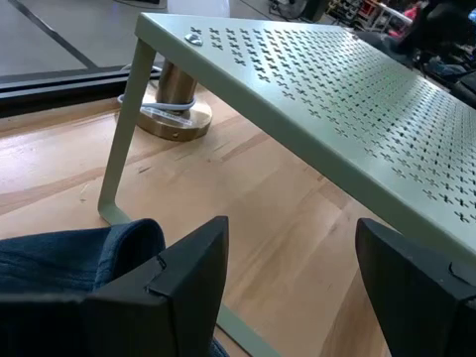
Tool frame: the denim near (44, 263)'s up/down offset from the tool axis?

down by 2.0in

distance left right from fingers to the denim near (44, 263)?

left by 5.4in

From where this photo was taken, how far away is the denim near (44, 263)?

~7.2in

